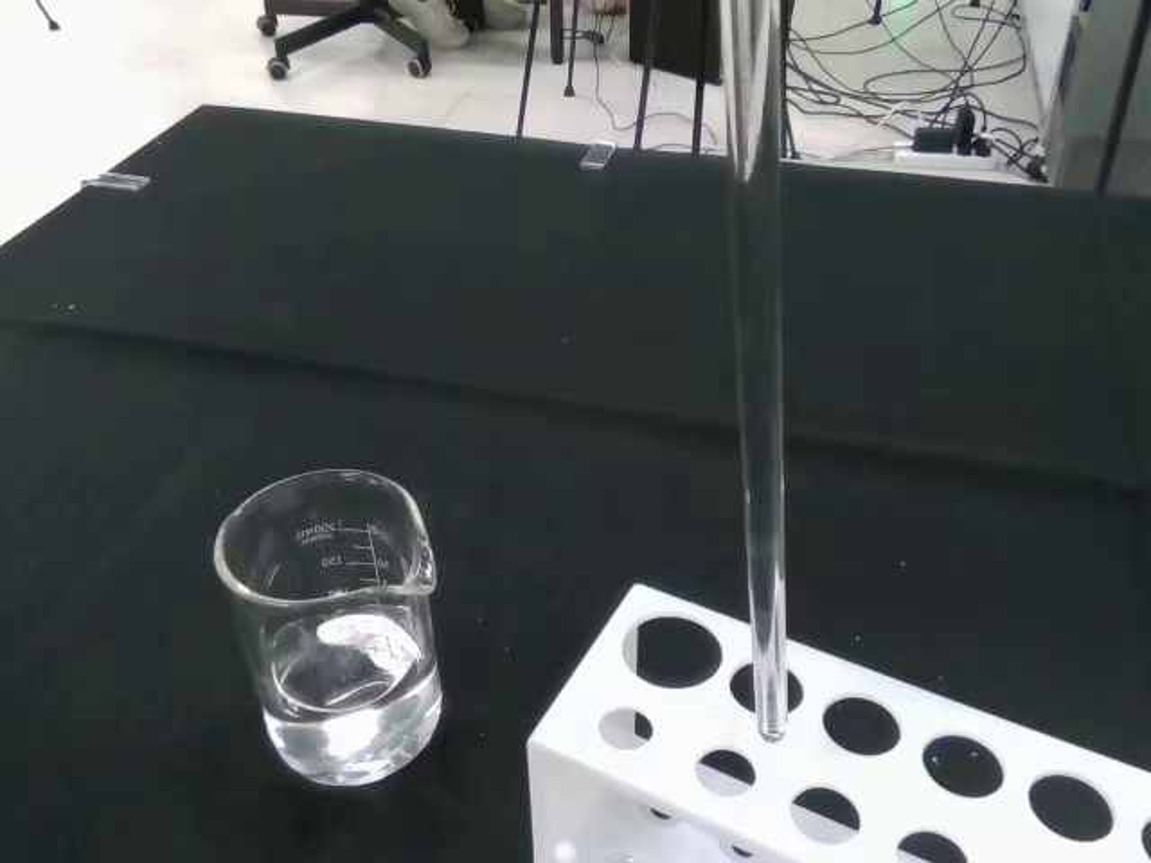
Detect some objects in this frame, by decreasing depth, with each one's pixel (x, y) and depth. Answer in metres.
white power strip: [907, 159], 2.584 m
glass beaker: [328, 574], 0.420 m
white test tube rack: [623, 768], 0.305 m

